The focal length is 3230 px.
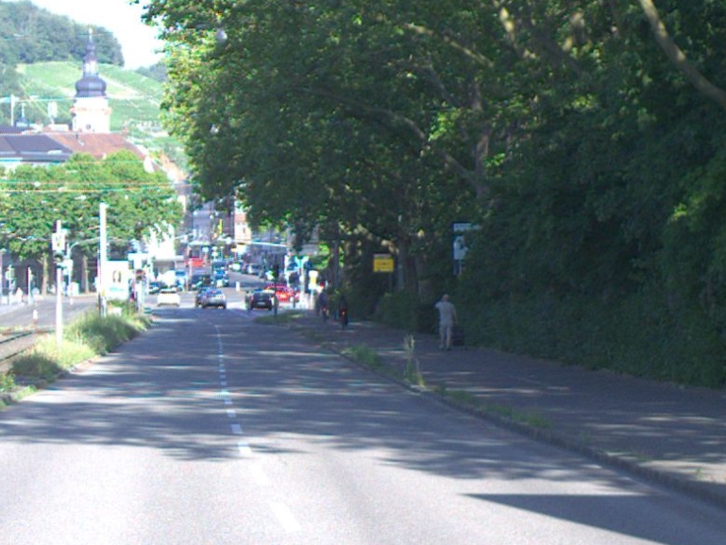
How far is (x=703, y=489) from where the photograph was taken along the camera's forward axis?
1069 inches

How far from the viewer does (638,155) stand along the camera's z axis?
61.7 m

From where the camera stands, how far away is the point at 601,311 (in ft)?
238

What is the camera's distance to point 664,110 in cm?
5317

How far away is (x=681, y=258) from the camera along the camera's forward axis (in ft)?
205

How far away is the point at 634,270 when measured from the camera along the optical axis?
226ft

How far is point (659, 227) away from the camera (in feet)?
201

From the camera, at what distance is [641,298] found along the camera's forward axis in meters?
66.8
